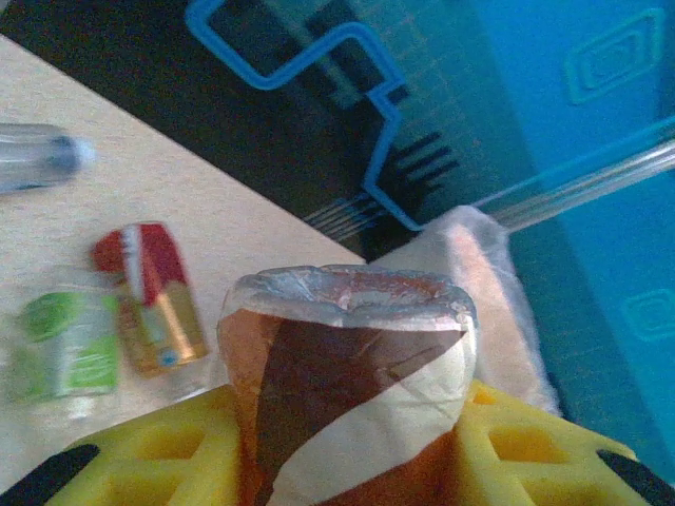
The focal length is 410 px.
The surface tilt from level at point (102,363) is 8°.
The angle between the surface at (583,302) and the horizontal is 90°.
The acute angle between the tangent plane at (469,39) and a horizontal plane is 89°.
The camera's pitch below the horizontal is 26°.
